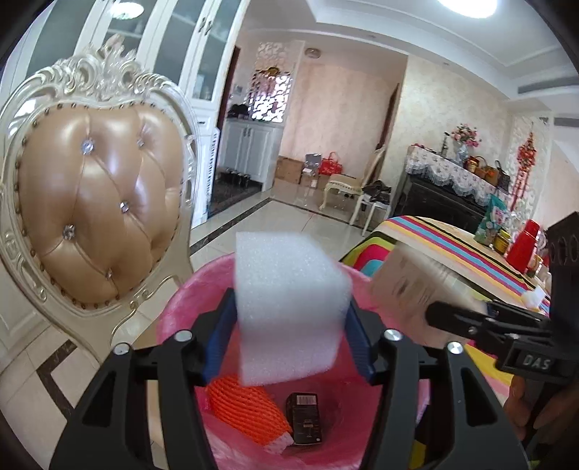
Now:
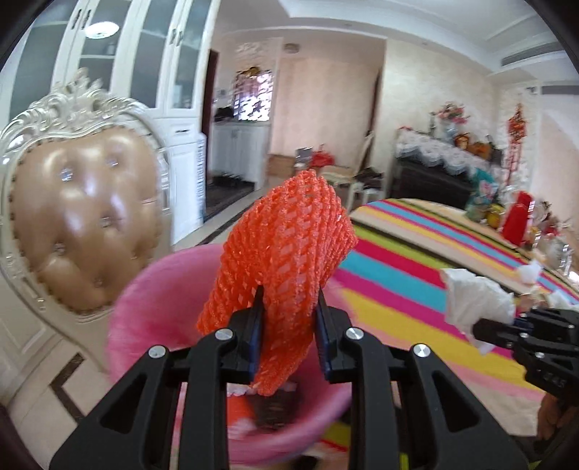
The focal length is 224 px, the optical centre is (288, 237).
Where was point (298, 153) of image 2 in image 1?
[307, 158]
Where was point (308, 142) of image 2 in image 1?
[318, 149]
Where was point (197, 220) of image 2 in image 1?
[203, 215]
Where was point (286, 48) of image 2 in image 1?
[308, 52]
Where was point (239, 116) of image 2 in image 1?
[253, 115]
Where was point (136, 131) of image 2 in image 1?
[167, 112]
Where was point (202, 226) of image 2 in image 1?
[206, 222]
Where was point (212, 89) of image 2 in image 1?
[230, 85]
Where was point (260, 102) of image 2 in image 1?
[275, 103]
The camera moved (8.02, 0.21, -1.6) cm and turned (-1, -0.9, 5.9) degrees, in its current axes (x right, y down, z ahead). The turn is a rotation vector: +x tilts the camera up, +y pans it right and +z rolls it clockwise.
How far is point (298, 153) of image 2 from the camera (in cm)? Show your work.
In image 1: (307, 158)
Lens distortion: small
With the camera's turn undone = (307, 158) rotated by (1, 0.9, -5.9) degrees = (302, 152)
Disparity in x = 302 - 298 = 4 px, too small to triangulate
Estimated depth ≈ 396.6 cm
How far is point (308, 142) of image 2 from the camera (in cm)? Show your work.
In image 1: (318, 149)
Lens distortion: too large to triangulate
Estimated depth ≈ 392.0 cm
